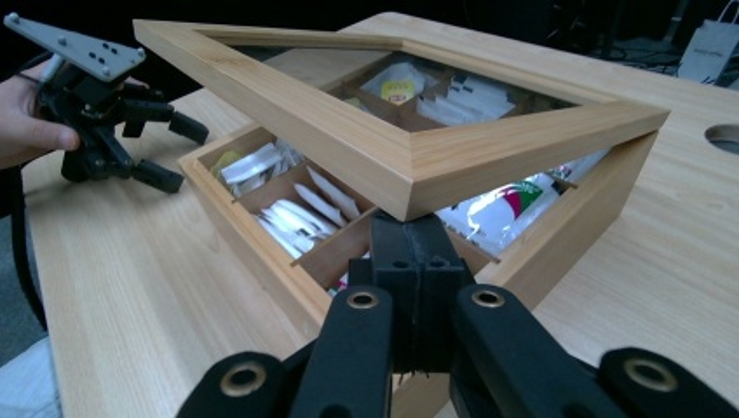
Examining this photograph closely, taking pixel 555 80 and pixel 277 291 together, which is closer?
pixel 277 291

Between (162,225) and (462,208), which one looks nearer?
(462,208)

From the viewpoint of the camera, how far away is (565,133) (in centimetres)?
16.1

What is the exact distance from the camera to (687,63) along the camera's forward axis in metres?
1.356

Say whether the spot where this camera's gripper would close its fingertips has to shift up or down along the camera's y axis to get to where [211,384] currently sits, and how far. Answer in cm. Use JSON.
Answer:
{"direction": "down", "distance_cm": 1.8}

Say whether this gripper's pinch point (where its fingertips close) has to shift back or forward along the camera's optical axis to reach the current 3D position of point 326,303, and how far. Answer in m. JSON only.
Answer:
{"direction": "forward", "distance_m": 0.059}

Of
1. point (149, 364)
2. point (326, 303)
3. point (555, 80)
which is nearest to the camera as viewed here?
point (326, 303)

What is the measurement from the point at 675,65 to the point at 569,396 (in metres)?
2.167

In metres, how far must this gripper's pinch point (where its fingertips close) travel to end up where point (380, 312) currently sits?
0.049

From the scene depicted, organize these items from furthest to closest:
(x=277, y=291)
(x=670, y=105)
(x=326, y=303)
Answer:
1. (x=670, y=105)
2. (x=277, y=291)
3. (x=326, y=303)

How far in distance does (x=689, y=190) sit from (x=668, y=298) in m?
0.112

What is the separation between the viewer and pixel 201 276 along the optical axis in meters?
0.290

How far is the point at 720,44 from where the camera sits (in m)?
1.277

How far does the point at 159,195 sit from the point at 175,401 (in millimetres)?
214

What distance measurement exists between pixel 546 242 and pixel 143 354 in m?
0.257

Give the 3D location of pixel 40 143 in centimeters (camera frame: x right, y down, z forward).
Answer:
(-27.3, -5.4, 31.3)

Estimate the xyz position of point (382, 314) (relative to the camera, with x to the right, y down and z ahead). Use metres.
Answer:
(0.002, 0.018, 0.064)

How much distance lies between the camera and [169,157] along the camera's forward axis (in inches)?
16.48

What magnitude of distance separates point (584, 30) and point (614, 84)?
1.677 meters

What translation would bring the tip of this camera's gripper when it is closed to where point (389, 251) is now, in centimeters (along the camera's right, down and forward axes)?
(-0.4, 0.3, -3.1)

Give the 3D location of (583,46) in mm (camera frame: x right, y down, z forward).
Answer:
(1018, -774, 1788)

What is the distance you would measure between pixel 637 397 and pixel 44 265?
1.364 ft

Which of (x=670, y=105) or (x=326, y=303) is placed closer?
(x=326, y=303)

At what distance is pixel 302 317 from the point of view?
198 millimetres

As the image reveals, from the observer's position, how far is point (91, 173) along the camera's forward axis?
324 mm

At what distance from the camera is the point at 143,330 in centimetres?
26.2

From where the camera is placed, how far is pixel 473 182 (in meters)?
0.102
